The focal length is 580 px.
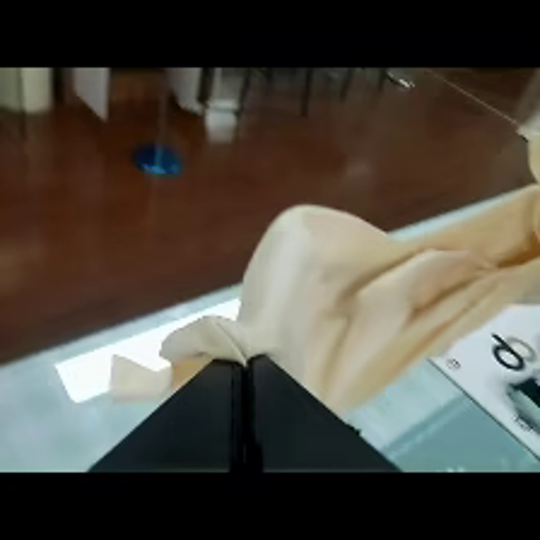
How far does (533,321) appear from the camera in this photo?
48.88 inches

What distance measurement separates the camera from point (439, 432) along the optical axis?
93.4 centimetres

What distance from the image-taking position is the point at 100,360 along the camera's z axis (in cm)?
86.5

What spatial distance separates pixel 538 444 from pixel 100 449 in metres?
0.716

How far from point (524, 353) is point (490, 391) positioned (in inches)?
6.51

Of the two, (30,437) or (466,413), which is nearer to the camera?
(30,437)

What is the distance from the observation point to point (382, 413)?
934 millimetres

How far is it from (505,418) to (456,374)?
106 mm

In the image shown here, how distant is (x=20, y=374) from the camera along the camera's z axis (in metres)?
0.812

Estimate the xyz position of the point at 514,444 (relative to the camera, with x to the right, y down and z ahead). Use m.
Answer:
(0.434, 0.274, 0.956)

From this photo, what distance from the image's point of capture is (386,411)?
3.081 feet

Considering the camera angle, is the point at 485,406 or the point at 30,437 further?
the point at 485,406

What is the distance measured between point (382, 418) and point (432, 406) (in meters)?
0.109

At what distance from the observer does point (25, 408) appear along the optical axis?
77.7 centimetres

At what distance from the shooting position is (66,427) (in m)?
0.772

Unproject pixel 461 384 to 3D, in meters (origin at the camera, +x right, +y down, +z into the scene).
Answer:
(0.375, 0.188, 1.035)

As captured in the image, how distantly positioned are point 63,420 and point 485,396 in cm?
71.4

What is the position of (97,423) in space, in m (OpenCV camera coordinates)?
(-0.210, 0.196, 0.789)

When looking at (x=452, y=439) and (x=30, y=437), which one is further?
(x=452, y=439)

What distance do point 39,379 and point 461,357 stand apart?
0.747 meters

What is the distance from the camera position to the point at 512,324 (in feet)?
3.987
